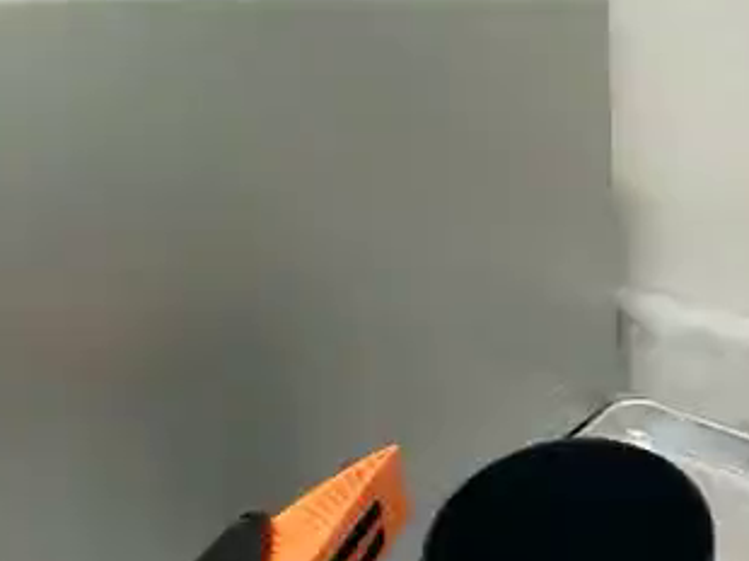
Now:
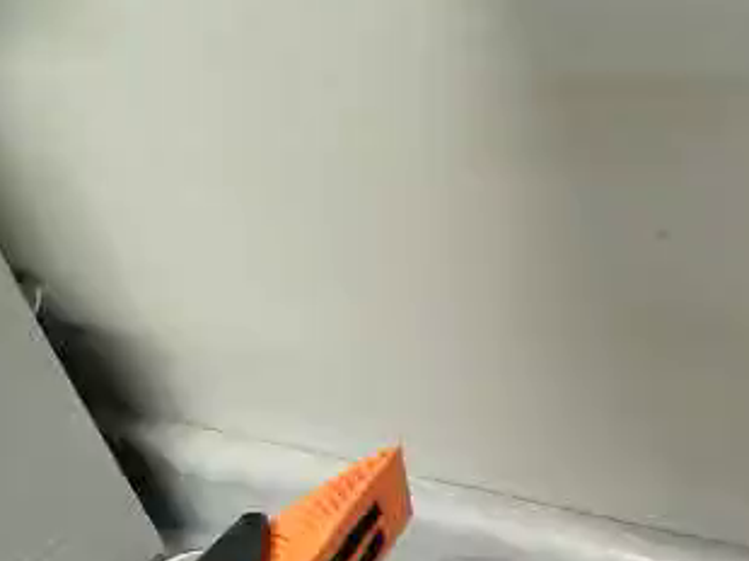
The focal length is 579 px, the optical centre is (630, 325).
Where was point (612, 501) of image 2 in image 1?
out of view
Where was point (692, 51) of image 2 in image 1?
out of view
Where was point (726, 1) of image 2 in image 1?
out of view
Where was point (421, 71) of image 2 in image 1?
out of view
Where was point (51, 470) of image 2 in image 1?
[583, 287]
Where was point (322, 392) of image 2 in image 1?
out of view
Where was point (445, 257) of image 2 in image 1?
out of view
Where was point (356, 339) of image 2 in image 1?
out of view
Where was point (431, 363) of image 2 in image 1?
out of view
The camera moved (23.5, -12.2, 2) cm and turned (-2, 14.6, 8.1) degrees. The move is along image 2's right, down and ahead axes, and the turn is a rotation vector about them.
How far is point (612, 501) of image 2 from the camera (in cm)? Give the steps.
In image 1: out of view, so can't triangulate
Depth by eye ≈ 37.3 cm
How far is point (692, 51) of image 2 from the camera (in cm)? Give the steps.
In image 1: out of view, so can't triangulate
Depth by eye ≈ 23.6 cm
